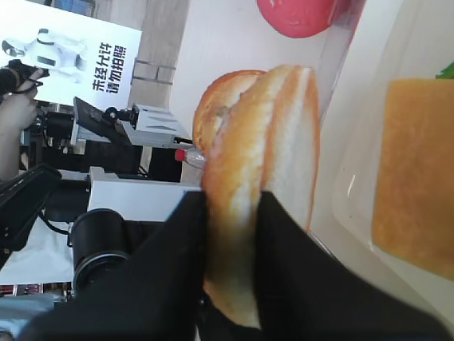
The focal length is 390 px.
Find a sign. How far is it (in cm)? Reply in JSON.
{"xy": [88, 53], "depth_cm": 270.7}
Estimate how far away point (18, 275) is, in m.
1.154
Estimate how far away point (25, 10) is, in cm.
246.7
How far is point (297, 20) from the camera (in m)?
0.309
